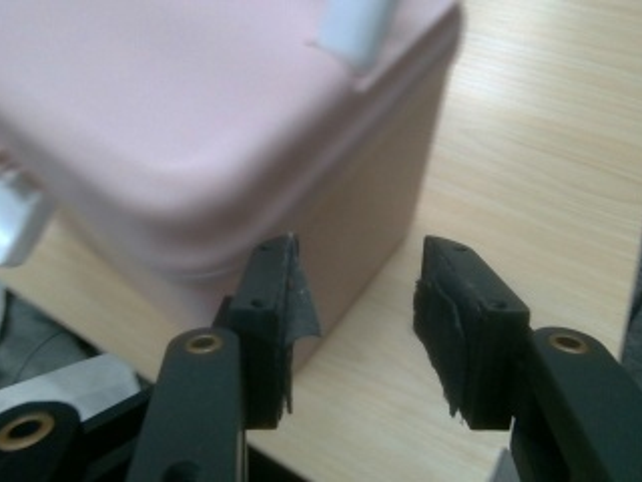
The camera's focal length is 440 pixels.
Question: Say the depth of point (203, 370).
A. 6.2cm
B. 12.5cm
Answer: A.

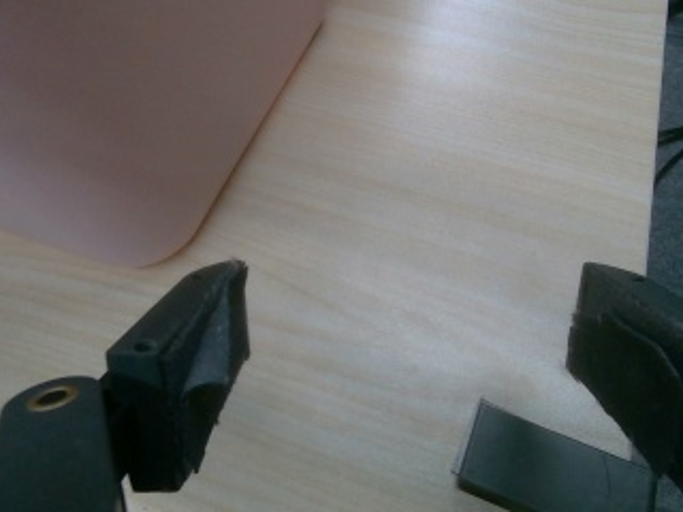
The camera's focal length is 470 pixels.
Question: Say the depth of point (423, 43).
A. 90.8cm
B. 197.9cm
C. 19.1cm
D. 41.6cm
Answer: C.

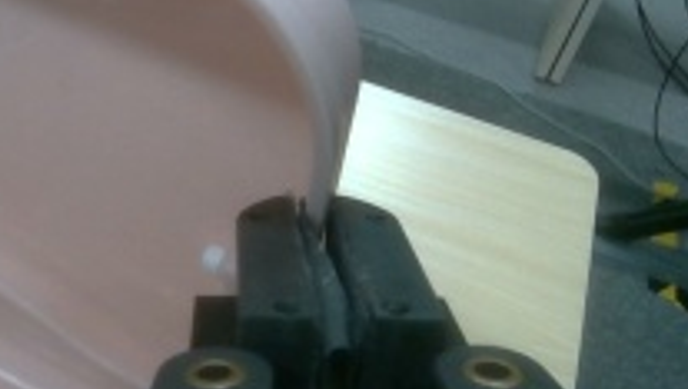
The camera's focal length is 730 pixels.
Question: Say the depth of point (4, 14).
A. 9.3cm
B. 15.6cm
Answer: B.

